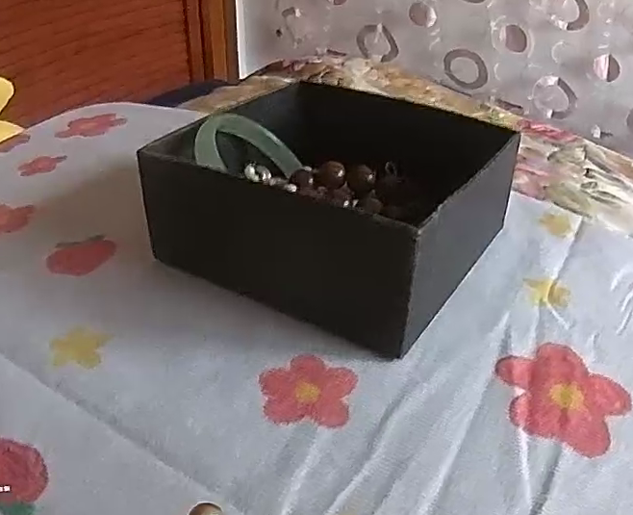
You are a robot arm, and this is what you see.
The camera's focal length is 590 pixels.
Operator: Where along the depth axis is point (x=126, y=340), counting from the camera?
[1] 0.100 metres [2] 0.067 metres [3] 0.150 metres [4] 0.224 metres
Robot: 4
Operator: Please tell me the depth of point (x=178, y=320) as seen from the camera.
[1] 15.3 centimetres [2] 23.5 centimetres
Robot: 2
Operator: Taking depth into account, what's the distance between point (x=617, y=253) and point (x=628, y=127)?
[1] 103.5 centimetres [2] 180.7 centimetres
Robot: 2
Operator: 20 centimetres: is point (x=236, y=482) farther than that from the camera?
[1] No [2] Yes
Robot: 1
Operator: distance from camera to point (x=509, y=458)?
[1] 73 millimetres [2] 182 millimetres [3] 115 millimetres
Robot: 2
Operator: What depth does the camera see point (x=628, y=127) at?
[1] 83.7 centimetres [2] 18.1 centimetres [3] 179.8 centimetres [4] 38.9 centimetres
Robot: 3
